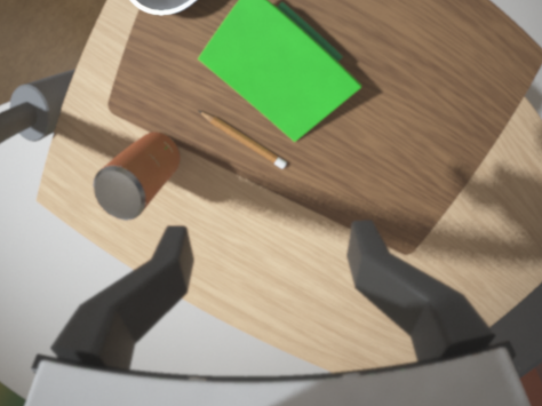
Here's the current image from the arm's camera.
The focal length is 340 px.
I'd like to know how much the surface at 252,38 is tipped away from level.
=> Around 22°
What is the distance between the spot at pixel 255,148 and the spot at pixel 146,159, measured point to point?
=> Around 13 centimeters
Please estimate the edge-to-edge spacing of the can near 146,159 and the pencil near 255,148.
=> Around 5 centimeters
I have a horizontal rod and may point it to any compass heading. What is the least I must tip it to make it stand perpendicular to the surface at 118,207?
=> Around 90°
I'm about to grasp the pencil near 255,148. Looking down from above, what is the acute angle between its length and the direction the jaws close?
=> Around 34°
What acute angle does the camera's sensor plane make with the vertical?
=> Around 61°
